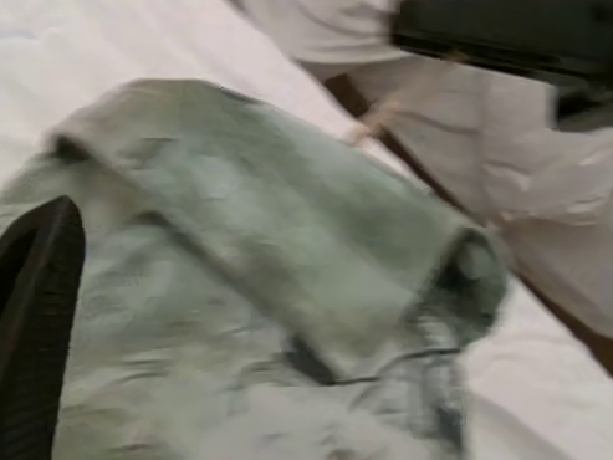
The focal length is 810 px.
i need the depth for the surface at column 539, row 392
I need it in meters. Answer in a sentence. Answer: Seen from the camera, the surface at column 539, row 392 lies at a depth of 0.617 m.
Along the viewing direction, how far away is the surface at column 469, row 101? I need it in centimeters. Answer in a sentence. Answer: Measured from the camera, the surface at column 469, row 101 is 120.7 cm away.
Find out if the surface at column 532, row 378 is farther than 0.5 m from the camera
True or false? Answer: True
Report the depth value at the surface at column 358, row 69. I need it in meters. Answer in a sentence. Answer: Measured from the camera, the surface at column 358, row 69 is 1.279 m away.
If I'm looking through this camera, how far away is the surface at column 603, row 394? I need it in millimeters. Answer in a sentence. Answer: The range from the camera to the surface at column 603, row 394 is 663 mm.
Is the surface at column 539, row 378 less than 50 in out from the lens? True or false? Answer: True
